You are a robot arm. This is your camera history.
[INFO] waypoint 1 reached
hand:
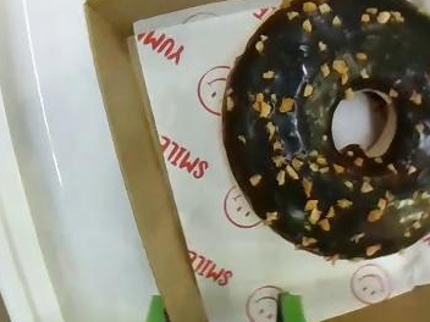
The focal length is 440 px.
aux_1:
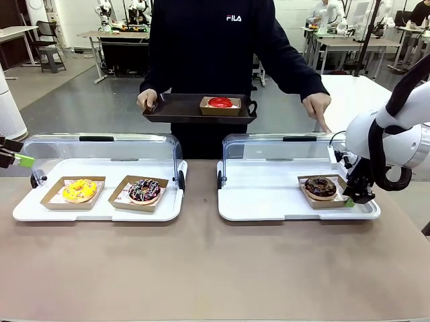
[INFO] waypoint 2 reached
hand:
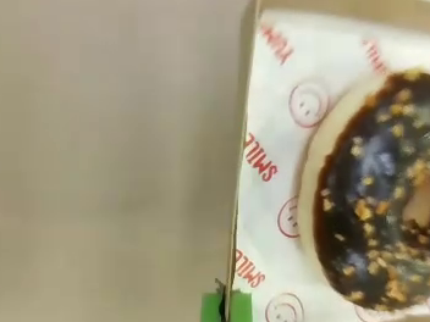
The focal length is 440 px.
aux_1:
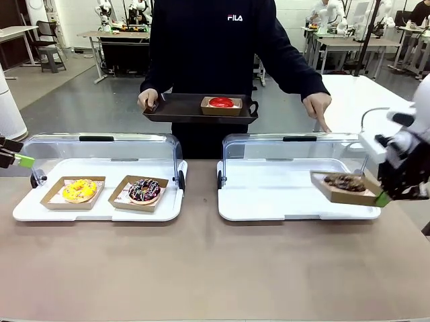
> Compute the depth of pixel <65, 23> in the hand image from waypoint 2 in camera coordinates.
around 0.285 m
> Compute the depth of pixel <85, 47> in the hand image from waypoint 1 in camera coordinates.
around 0.152 m
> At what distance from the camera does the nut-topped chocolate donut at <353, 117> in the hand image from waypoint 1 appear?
around 0.159 m
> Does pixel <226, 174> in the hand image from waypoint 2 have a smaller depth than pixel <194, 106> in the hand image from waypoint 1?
no
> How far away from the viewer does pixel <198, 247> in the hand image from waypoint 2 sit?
around 0.318 m
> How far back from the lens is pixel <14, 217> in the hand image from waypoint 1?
around 0.142 m
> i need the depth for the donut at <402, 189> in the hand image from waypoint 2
around 0.156 m
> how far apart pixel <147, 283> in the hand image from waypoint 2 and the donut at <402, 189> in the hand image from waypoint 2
around 0.219 m
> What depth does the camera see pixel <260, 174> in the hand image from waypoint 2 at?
around 0.171 m
